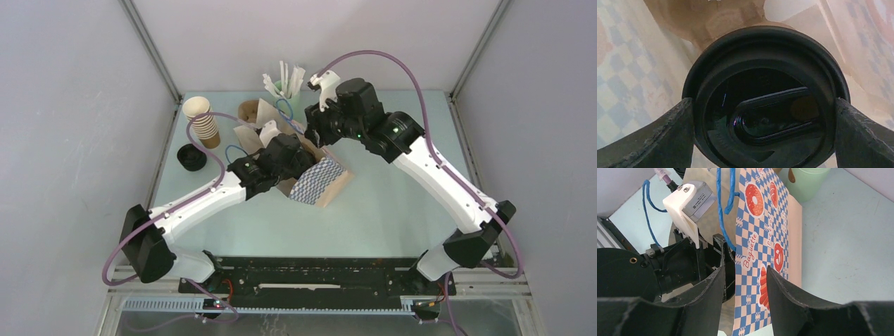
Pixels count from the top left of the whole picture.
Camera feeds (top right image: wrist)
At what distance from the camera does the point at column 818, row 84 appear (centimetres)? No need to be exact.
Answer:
13 centimetres from the camera.
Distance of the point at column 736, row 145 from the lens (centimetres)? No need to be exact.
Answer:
Roughly 15 centimetres.
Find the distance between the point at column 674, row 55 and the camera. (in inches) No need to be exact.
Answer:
Roughly 12 inches from the viewpoint.
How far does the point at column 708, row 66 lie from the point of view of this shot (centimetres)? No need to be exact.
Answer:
Its depth is about 15 centimetres.
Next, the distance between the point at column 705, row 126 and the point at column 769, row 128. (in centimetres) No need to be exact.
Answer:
My estimate is 3 centimetres.
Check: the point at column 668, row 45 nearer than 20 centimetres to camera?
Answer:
No
